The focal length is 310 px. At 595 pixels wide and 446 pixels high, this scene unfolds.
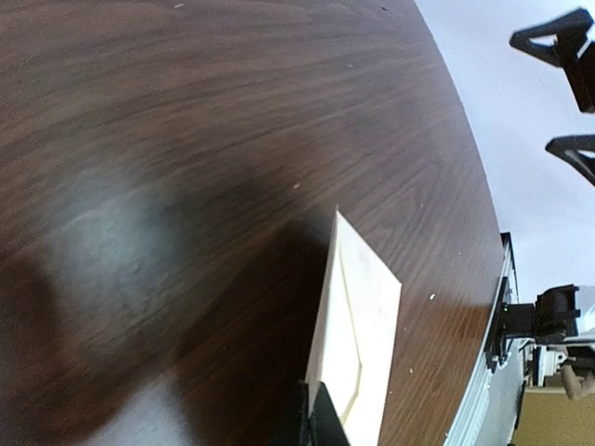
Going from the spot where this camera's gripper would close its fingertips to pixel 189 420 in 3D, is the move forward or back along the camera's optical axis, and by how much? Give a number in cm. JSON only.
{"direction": "forward", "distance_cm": 1.9}

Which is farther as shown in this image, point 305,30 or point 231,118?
point 305,30

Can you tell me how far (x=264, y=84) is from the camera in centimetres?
16.7

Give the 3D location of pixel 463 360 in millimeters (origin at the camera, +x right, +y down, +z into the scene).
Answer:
(198, 161, 337)

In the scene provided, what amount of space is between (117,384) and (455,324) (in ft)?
1.097

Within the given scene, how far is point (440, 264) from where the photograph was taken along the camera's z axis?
0.988 feet

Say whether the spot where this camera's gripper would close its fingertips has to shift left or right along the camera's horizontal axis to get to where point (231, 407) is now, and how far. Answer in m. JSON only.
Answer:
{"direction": "left", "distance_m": 0.036}

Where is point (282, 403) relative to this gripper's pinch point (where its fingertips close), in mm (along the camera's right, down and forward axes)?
(-13, 37, 54)

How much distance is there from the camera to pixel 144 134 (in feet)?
0.383

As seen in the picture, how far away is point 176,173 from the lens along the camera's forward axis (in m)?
0.126

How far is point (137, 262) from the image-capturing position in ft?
0.361

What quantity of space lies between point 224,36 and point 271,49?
35 mm

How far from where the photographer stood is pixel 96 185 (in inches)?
3.99

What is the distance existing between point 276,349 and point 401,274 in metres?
0.132

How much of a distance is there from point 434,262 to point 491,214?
0.314 meters

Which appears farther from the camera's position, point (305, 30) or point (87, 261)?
point (305, 30)

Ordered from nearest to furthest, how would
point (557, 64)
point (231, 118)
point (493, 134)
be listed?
point (231, 118) < point (557, 64) < point (493, 134)

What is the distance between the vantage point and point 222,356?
130 millimetres

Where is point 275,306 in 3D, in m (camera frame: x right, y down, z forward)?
(-0.015, 0.037, 0.154)

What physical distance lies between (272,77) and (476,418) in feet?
1.647

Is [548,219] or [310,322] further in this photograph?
[548,219]

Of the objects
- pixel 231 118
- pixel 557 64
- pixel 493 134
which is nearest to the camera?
pixel 231 118

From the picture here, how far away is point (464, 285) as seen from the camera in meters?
0.352

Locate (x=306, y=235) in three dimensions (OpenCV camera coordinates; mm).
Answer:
(0, 2, 175)

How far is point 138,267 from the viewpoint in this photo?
110 mm

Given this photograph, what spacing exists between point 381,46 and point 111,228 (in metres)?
0.310

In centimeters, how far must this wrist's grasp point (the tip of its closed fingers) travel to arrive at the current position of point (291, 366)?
6.5
